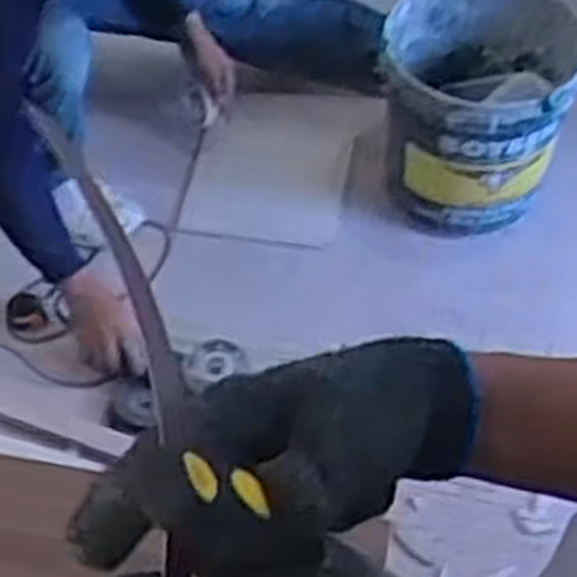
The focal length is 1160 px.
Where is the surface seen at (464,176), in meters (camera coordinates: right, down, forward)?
(0.249, -0.159, 1.694)

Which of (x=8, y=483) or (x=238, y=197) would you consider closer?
(x=8, y=483)

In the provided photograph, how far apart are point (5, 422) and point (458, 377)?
126.7 cm

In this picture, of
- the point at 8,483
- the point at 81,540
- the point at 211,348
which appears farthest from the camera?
the point at 211,348

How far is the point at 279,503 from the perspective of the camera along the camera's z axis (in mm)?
364

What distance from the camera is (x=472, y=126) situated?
1.592 meters

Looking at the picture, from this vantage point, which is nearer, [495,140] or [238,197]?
[495,140]

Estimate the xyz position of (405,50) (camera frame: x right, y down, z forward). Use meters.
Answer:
(0.165, -0.337, 1.700)

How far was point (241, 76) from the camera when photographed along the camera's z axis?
6.159ft

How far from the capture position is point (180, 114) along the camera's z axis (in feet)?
6.459

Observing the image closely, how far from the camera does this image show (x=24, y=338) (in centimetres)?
170.5

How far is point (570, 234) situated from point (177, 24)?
0.683 meters

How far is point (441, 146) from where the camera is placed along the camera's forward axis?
1.652m

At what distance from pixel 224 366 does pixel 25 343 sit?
0.331 metres

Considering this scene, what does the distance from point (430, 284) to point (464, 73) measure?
12.35 inches

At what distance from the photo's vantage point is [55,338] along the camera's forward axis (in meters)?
1.712

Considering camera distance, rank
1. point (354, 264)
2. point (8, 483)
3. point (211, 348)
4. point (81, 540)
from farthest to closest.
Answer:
point (354, 264) → point (211, 348) → point (8, 483) → point (81, 540)

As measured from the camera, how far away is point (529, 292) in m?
1.768

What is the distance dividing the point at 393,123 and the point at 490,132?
0.132 m

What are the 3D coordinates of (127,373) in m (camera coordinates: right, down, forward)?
(-0.241, 0.127, 1.735)

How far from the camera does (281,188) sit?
1.837 m

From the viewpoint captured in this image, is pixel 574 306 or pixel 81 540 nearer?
pixel 81 540

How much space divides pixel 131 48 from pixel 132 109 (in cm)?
10.1
